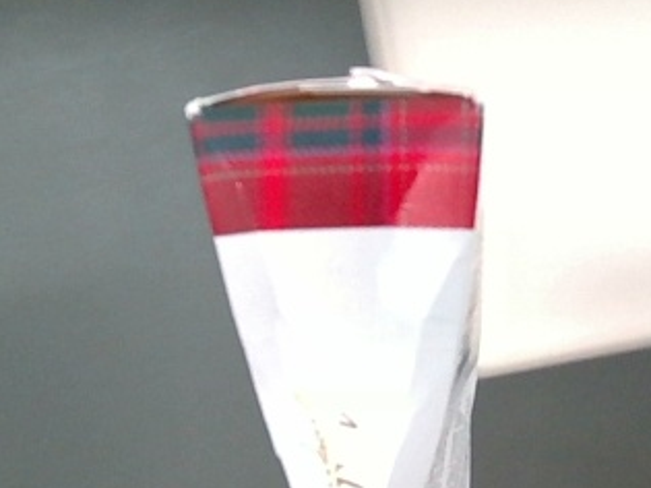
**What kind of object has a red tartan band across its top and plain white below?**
A package, likely a box

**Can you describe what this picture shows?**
A white package with a red, green and blue plaid band at its top is seen close up against a dark grey surface, with a pale cream-white object at the upper right.

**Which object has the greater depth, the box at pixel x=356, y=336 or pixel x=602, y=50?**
Pixel x=602, y=50.

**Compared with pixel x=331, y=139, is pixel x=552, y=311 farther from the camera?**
Yes.

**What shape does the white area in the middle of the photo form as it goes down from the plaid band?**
A tapering wedge, narrower toward the bottom

